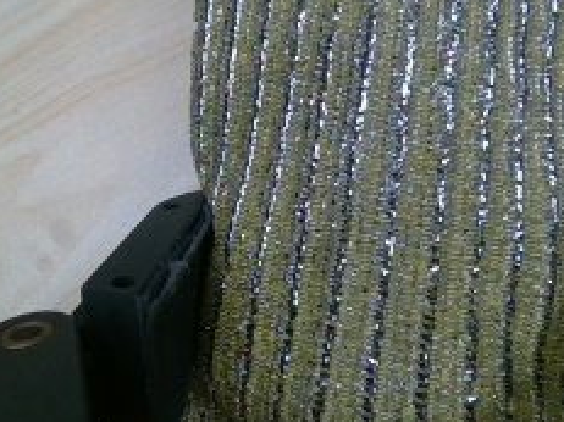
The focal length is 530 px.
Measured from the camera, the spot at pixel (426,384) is 74 millimetres away.
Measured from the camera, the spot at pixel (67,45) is 160 millimetres away.
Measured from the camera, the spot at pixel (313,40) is 82 millimetres away.
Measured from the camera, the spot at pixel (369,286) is 77 millimetres away.
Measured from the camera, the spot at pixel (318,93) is 82 millimetres away.
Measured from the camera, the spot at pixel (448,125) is 76 millimetres away.
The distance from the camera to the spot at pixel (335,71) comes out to 80 millimetres.
